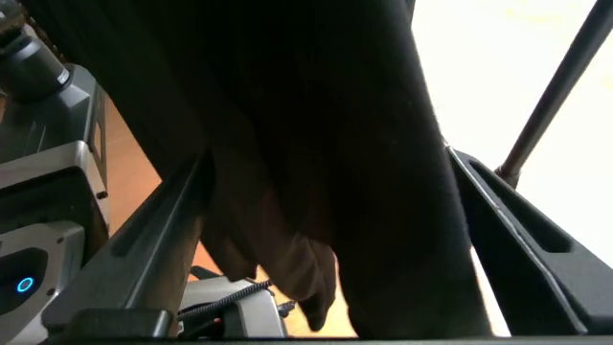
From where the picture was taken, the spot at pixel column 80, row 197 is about 0.39 meters away.
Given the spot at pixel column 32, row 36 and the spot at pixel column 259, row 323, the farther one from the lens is the spot at pixel column 259, row 323.
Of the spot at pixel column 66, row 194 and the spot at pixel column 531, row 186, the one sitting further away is the spot at pixel column 531, row 186.
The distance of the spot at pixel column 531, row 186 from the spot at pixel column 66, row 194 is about 1.35 meters.
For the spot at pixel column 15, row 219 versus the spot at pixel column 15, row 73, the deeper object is the spot at pixel column 15, row 73.
